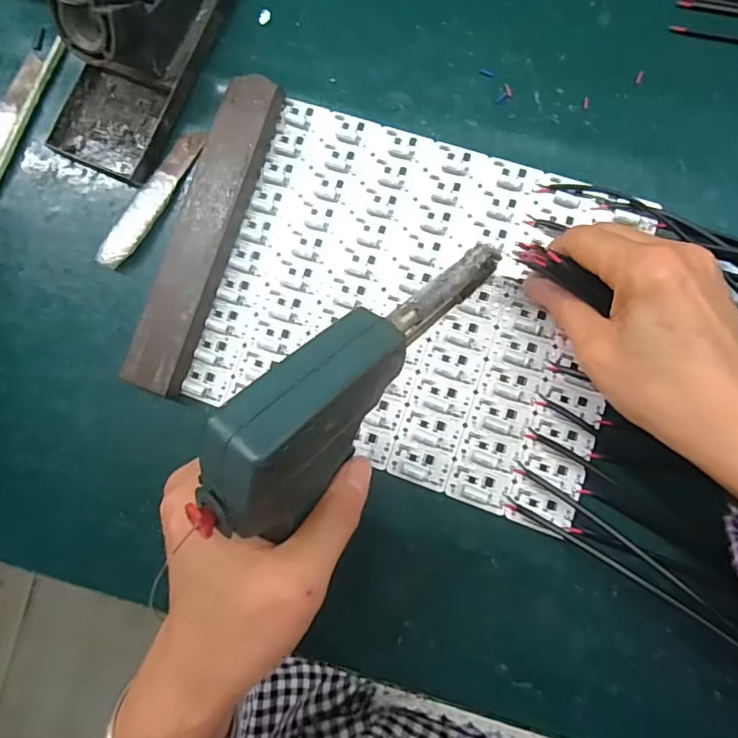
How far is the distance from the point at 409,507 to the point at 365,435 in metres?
0.047

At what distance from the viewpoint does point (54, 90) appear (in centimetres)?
33.4

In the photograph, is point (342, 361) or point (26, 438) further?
point (26, 438)

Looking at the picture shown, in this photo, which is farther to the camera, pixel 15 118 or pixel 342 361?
pixel 15 118

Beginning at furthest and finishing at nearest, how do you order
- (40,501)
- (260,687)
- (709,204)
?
1. (260,687)
2. (40,501)
3. (709,204)

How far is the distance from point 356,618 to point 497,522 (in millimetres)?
95

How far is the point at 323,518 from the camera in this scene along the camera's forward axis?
223 millimetres

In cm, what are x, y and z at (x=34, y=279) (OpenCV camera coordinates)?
(-21.7, -6.1, 33.4)

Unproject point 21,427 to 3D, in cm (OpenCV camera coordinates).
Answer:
(-21.7, 3.3, 33.8)

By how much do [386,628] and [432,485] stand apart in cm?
8.1

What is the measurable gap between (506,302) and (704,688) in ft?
0.722

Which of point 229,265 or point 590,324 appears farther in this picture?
point 229,265

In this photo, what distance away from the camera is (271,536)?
0.722 feet

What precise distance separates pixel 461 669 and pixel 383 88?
0.342 meters

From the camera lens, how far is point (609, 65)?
11.30 inches

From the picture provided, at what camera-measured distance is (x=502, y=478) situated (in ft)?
0.992

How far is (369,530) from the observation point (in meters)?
0.312

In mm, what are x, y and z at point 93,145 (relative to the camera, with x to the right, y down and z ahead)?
(-182, -150, 324)

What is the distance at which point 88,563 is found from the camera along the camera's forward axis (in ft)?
1.068

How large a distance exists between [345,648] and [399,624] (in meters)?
0.032

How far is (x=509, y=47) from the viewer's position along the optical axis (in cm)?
29.5

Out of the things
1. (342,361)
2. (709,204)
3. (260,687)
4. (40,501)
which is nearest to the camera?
(342,361)

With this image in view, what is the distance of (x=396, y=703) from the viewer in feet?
1.192
